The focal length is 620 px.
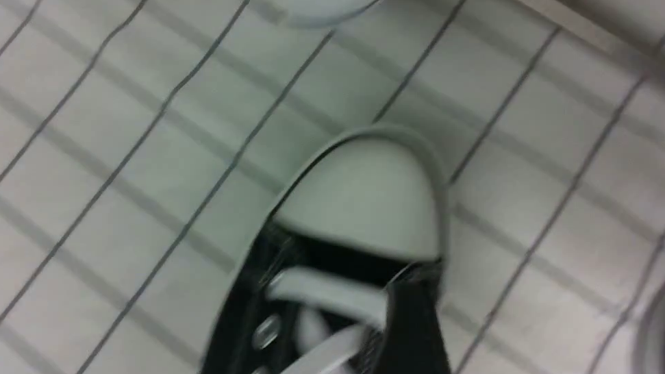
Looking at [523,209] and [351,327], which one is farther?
[523,209]

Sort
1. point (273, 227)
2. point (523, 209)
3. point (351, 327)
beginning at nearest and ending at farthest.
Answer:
point (351, 327), point (273, 227), point (523, 209)

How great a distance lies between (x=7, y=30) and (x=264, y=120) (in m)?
0.151

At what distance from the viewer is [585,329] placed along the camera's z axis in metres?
0.283

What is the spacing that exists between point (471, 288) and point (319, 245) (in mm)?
86

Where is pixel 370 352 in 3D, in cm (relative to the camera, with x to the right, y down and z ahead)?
(1.4, 5.9, 22.1)

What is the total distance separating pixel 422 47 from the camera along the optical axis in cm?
31.8

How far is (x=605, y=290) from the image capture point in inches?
11.31

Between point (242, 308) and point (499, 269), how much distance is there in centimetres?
12.2

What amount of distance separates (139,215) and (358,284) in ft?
0.417

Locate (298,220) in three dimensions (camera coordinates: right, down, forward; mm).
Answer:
(-14, 14, 253)

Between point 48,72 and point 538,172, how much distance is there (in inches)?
10.02

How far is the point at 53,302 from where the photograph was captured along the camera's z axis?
0.963 feet

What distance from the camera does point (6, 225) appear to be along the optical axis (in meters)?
0.304

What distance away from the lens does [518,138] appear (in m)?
0.305

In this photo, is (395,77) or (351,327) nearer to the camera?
(351,327)

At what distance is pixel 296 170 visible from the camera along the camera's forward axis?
0.305 metres

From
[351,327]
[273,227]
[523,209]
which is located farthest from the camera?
[523,209]

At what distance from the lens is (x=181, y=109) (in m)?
0.315

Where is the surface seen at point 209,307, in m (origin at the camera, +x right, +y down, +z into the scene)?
(-0.058, 0.057, 0.290)

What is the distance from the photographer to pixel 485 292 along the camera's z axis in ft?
0.946

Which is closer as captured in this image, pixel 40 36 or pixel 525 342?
pixel 525 342

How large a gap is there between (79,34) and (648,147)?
0.292 meters
